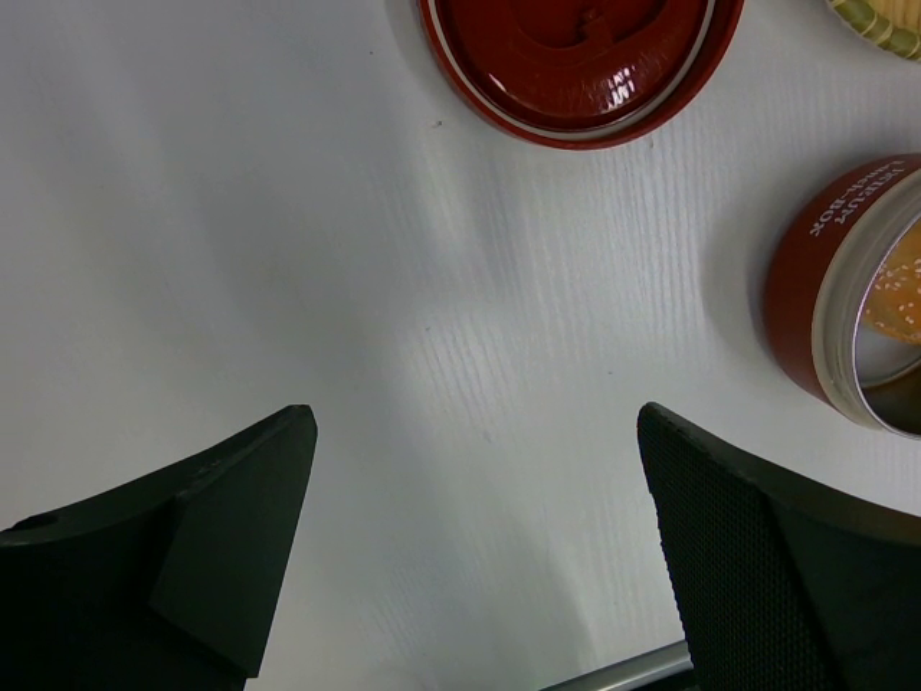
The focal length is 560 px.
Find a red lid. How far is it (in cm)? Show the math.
Pixel: (564, 72)
Edges: (448, 74), (710, 74)
Size in pixels = 710 - 448 = 262 px
Real size ≈ 9.8 cm
Depth = focal length × real size / size in pixels = 560 × 9.8 / 262 = 20.9 cm
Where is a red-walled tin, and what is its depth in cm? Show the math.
Pixel: (826, 262)
Edges: (841, 177), (841, 412)
Size in pixels = 412 - 177 = 235 px
Real size ≈ 9.9 cm
Depth = focal length × real size / size in pixels = 560 × 9.9 / 235 = 23.6 cm
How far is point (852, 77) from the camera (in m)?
0.230
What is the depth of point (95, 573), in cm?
6.6
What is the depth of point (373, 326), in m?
0.234
